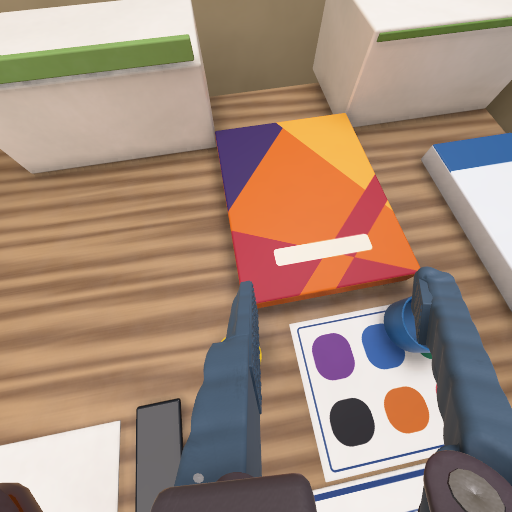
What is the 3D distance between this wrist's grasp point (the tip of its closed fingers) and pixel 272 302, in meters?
0.24

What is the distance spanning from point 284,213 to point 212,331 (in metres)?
0.28

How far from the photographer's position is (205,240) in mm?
523

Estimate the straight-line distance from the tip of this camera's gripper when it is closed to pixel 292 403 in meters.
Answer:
0.30

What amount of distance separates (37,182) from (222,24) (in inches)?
42.84

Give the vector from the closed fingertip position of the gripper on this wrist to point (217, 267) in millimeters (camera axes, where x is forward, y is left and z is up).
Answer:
(298, 82, 12)

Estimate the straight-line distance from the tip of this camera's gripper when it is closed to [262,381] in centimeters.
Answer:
28.5

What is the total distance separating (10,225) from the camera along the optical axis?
0.54 m

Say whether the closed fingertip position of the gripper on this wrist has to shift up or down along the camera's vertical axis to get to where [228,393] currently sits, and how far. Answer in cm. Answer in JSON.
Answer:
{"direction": "down", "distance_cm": 2.0}

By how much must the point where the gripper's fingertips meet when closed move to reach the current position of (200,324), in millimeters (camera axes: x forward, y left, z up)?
(253, 108, -97)

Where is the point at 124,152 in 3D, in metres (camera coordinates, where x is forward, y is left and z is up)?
(0.588, 0.331, 0.261)

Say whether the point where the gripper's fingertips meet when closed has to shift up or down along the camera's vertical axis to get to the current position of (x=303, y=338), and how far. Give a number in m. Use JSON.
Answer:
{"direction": "down", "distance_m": 0.119}

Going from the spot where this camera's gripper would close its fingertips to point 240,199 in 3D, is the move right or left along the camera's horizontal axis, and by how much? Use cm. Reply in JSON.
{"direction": "left", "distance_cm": 3.3}

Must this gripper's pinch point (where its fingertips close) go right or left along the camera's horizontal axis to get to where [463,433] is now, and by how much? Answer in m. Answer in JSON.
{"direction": "right", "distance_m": 0.067}

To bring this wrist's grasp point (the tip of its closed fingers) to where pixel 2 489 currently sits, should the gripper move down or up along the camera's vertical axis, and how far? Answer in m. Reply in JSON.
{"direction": "down", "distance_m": 0.023}

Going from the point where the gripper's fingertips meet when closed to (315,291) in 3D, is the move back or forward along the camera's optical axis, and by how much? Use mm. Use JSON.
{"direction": "forward", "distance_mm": 221}

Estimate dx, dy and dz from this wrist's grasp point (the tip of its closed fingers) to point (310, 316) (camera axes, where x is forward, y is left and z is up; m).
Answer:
(0.257, -0.107, -0.082)

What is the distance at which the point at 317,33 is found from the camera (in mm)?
1180

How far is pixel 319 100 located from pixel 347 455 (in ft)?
2.78

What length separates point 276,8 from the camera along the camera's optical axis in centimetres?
106.5
